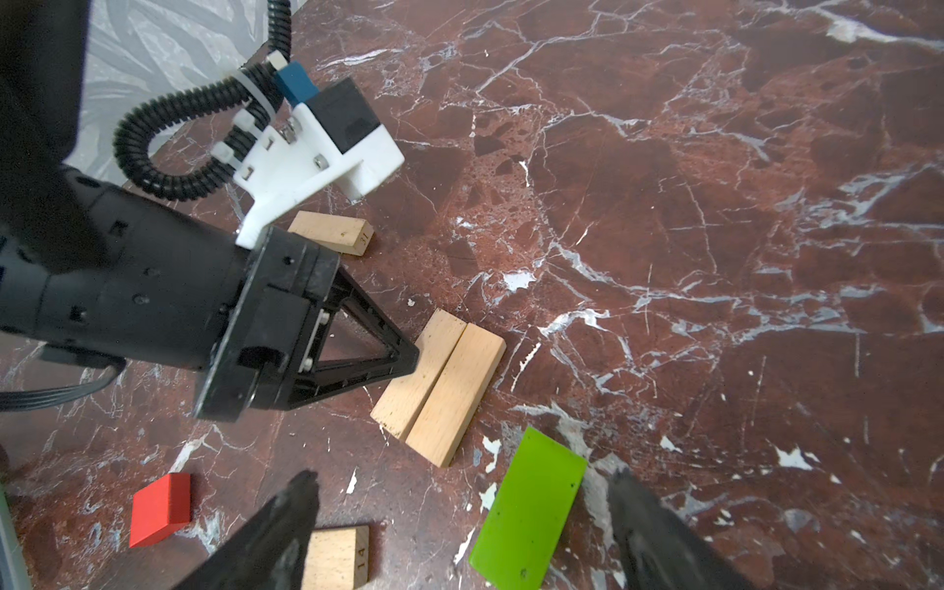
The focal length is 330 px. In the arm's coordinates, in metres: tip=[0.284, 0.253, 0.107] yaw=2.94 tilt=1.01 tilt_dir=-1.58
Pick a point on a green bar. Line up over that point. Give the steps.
Green bar: pixel (522, 527)
Going straight down, the gripper lands at: (498, 490)
Error right in the picture: about 0.010 m
Error up in the picture: about -0.013 m
Picture right, in the arm's axes = (cos(yaw), sin(yaw)) = (cos(2.94), sin(2.94)) = (-0.980, 0.200)
Picture up, in the arm's axes = (-sin(yaw), cos(yaw)) = (-0.200, -0.980)
Move = error right * picture right + error up * picture up = 0.010 * (-0.980, 0.200) + (-0.013) * (-0.200, -0.980) = (-0.007, 0.015) m
Target = tip + move = (0.284, 0.253) + (-0.007, 0.015) = (0.277, 0.268) m
Distance to move = sqrt((-0.007)^2 + 0.015^2) = 0.017 m
Lined up before the move (within 0.02 m)? 0.017 < 0.02, so yes
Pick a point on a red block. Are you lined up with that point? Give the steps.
Red block: pixel (162, 502)
Going straight down, the gripper lands at: (498, 490)
Error right in the picture: about -0.219 m
Error up in the picture: about -0.005 m
Picture right, in the arm's axes = (cos(yaw), sin(yaw)) = (cos(2.94), sin(2.94)) = (-0.980, 0.200)
Picture up, in the arm's axes = (-sin(yaw), cos(yaw)) = (-0.200, -0.980)
Move = error right * picture right + error up * picture up = -0.219 * (-0.980, 0.200) + (-0.005) * (-0.200, -0.980) = (0.216, -0.039) m
Target = tip + move = (0.284, 0.253) + (0.216, -0.039) = (0.500, 0.214) m
Distance to move = sqrt(0.216^2 + (-0.039)^2) = 0.219 m
Lined up (within 0.02 m)? 0.219 >= 0.02, so no
